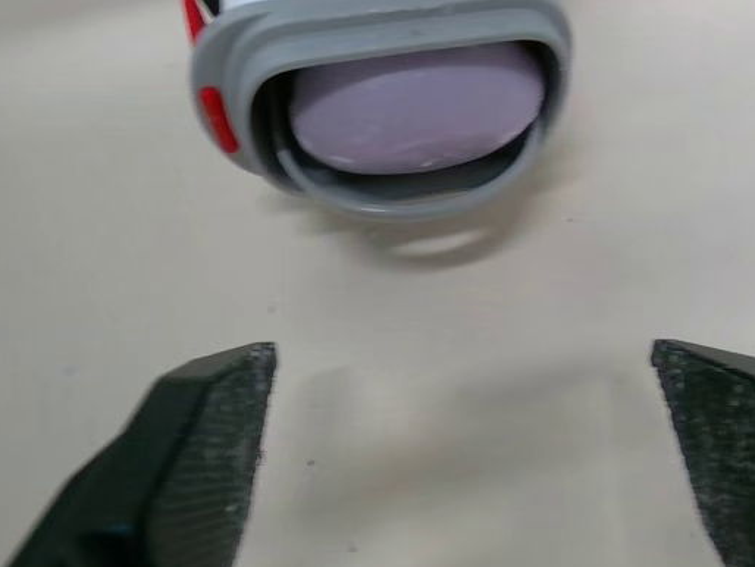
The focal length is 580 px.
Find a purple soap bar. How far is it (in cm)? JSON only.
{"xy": [413, 112], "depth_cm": 10.1}
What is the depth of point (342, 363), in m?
0.130
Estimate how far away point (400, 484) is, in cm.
12.2
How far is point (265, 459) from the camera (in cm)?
12.0
